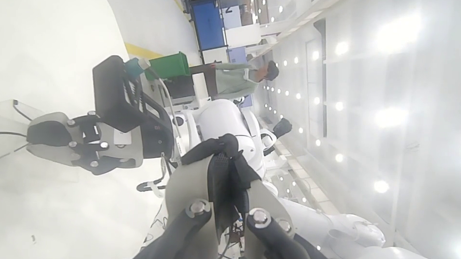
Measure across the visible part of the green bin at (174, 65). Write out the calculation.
True size ≈ 37.4 cm
Opposite edges: (156, 70), (188, 62)
Size in pixels = √((188 − 156)² + (70 − 62)²) = 33 px
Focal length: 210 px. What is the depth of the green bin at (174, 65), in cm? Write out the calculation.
Depth = focal length × true size ÷ size in pixels = 210 × 37.4 ÷ 33 = 238.0 cm
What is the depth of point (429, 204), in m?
4.334
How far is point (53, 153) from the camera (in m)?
0.254
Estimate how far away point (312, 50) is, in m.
6.537
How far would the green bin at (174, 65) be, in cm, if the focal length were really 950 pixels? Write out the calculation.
Depth = focal length × true size ÷ size in pixels = 950 × 37.4 ÷ 33 = 1076.7 cm
